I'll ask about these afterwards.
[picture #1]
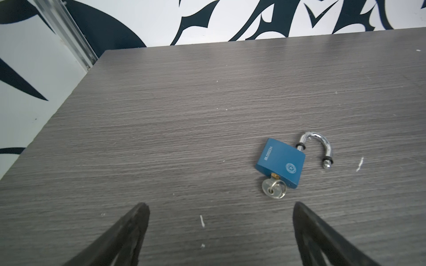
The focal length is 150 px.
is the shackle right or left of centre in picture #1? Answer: Right.
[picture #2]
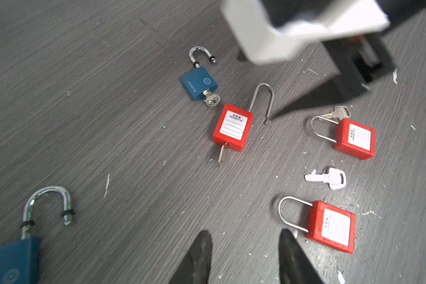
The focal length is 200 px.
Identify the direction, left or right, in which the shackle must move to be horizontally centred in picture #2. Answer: Right.
